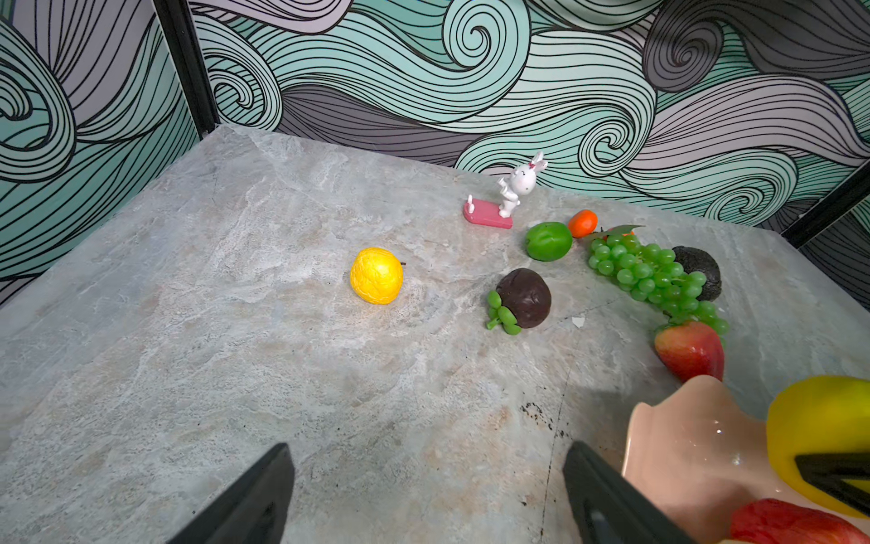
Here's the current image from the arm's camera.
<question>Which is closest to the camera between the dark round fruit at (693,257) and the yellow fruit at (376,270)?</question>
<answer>The yellow fruit.</answer>
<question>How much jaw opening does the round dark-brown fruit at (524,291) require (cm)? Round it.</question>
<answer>6 cm.</answer>
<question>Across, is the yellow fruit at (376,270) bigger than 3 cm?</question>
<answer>Yes.</answer>
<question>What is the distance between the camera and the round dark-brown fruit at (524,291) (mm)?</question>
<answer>311 mm.</answer>
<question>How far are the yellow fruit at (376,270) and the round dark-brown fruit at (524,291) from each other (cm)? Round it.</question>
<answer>15 cm.</answer>
